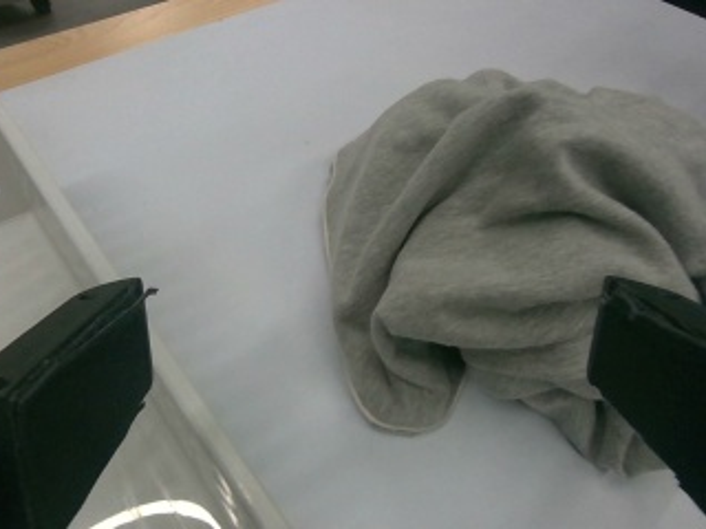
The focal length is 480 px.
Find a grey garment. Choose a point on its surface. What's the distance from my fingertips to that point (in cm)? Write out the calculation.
Where the fingertips would meet: pixel (369, 296), depth ≈ 11.4 cm
Grey garment: pixel (519, 190), depth ≈ 17.1 cm
Ahead = object depth - fingertip depth = 17.1 - 11.4 = 5.7 cm
Right of the fingertips ≈ 5.9 cm
Down from the fingertips ≈ -3.4 cm
Total distance = √(ahead² + right² + down²) = √(5.7² + 5.9² + (-3.4)²) = 8.9 cm
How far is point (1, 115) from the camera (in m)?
0.193
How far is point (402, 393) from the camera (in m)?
0.218
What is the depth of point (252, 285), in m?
0.252
